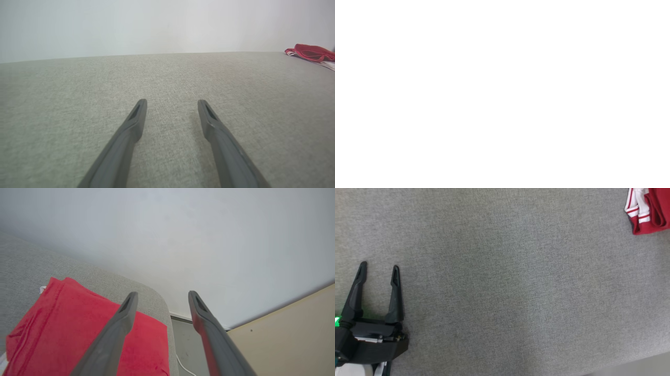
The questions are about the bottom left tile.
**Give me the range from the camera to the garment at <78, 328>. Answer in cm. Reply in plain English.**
The garment at <78, 328> sits about 14.9 cm away.

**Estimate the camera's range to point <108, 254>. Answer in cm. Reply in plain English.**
About 37.9 cm.

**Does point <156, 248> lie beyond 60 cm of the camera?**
no

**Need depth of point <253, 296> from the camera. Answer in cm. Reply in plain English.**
It's roughly 57.0 cm from the lens.

